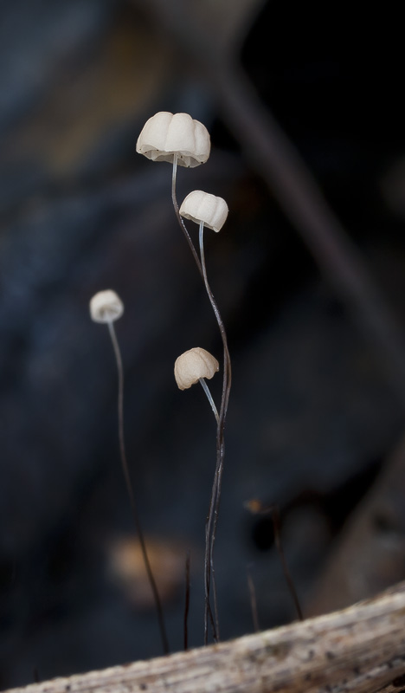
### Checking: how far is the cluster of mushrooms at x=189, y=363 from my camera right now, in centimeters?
Its depth is about 8.5 centimeters.

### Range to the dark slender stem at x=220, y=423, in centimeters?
8.6 centimeters.

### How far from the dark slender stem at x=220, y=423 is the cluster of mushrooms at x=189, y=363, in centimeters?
roughly 0.6 centimeters

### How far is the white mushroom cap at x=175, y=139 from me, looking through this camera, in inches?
3.2 inches.

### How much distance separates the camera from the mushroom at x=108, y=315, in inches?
The camera is 4.1 inches from the mushroom at x=108, y=315.

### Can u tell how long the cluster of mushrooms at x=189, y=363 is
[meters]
close to 0.046 meters

